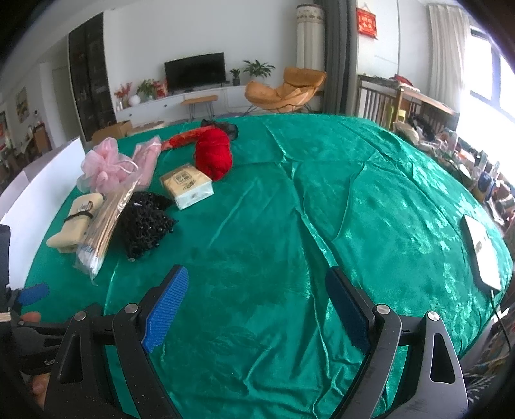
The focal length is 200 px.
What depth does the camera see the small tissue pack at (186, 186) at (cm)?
Approximately 24.8 centimeters.
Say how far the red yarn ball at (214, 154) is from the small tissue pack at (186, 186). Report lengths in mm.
They're about 64 millimeters apart.
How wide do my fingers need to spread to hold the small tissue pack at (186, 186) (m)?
0.055 meters, roughly.
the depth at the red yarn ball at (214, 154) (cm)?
The camera is 27.4 centimeters from the red yarn ball at (214, 154).
